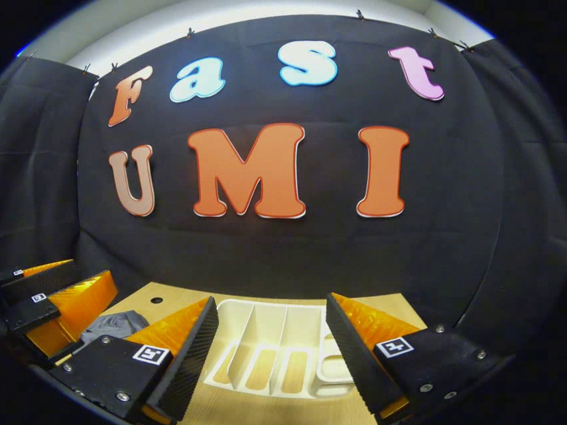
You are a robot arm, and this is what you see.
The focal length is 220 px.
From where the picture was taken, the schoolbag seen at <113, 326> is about 0.378 m away.
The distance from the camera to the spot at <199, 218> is 0.594 m.
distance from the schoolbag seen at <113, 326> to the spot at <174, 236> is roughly 0.405 m
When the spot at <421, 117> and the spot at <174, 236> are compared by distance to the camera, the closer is the spot at <421, 117>.
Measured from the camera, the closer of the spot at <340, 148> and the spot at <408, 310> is the spot at <340, 148>.
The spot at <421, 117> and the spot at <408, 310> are 0.656 m apart.
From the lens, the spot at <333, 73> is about 0.422 m away.
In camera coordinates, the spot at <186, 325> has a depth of 0.094 m.
